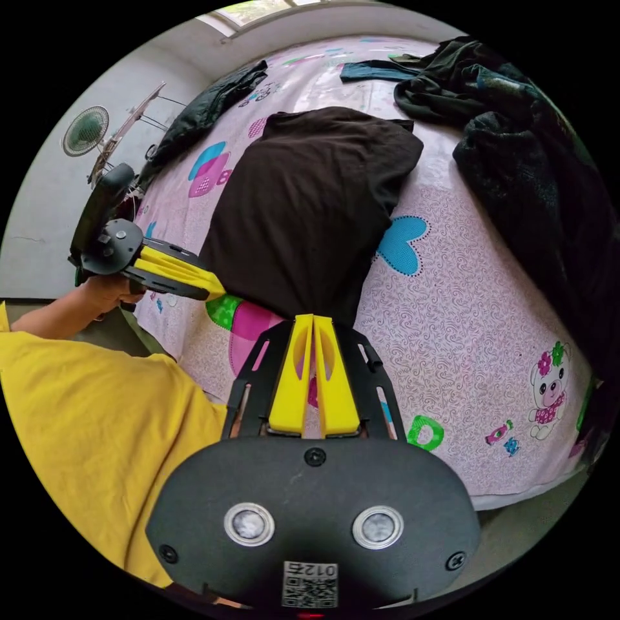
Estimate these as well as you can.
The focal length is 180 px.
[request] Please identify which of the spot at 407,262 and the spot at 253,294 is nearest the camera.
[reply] spot at 407,262
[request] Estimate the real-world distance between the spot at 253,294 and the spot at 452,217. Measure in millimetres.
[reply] 329
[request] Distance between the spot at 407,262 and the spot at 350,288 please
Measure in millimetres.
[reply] 87
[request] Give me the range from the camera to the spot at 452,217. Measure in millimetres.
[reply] 189
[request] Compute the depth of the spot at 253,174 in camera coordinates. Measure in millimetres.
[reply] 267
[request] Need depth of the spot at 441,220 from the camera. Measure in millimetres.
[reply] 196
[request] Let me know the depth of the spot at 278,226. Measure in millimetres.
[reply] 265
